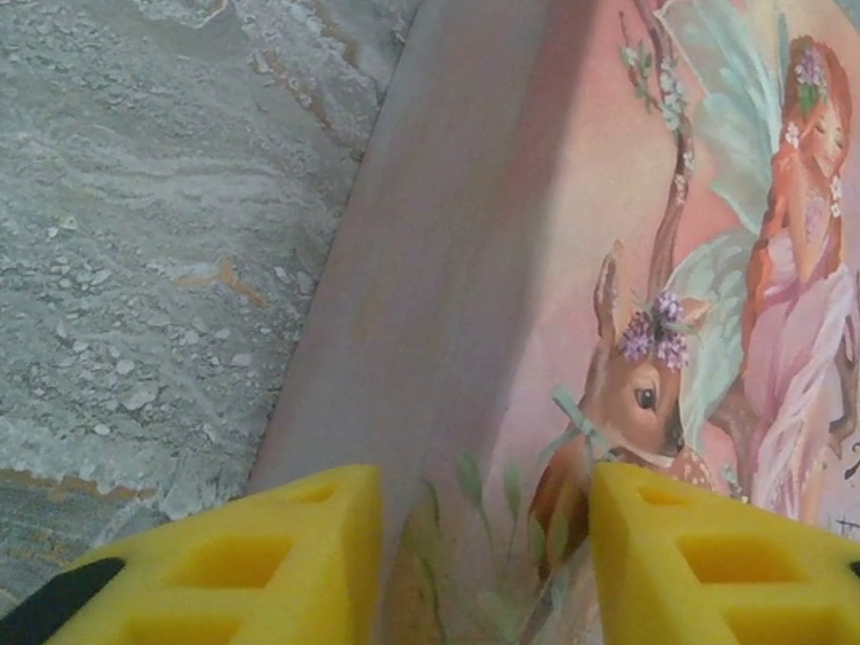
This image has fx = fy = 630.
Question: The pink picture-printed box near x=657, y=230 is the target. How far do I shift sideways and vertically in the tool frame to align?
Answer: To line the gripper up with the pink picture-printed box near x=657, y=230 in its own frame, it should move 2.9 centimetres to the right and 3.1 centimetres up.

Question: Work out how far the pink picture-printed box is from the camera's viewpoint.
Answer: The picture puts the pink picture-printed box at a depth of 10.7 centimetres.

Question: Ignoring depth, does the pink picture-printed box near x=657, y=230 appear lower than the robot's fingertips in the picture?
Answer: No.

